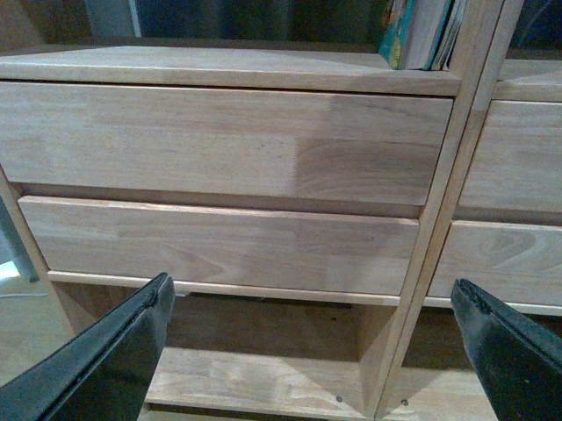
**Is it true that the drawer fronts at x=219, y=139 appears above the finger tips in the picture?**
yes

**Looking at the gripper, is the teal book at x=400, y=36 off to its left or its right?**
right

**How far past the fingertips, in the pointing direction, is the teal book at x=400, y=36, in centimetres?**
roughly 35.0 cm

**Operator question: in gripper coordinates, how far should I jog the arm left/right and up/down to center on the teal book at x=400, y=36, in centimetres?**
right: 12.4 cm, then up: 4.8 cm

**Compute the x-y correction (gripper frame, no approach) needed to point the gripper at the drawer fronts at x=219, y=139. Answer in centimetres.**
left: 7.9 cm, then down: 5.7 cm

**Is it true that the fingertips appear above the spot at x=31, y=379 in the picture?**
yes

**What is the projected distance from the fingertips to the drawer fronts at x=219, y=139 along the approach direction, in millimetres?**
roughly 314 mm

